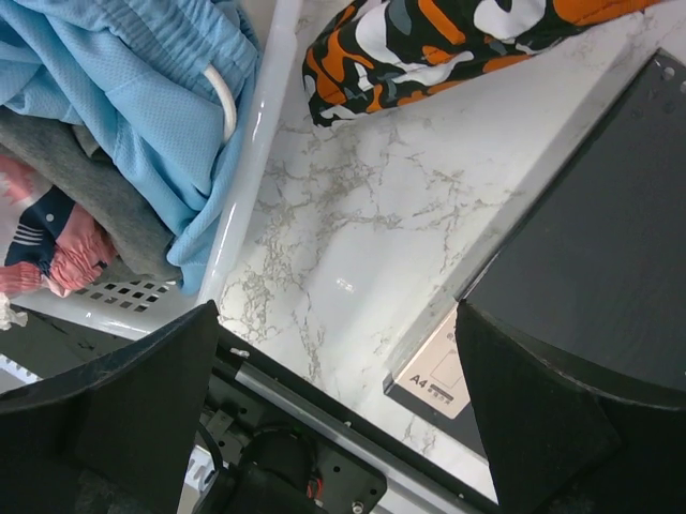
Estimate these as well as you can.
Locate a white drawstring with one point.
=> (222, 96)
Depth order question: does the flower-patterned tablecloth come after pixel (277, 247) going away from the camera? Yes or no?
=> I can't find the flower-patterned tablecloth in this picture.
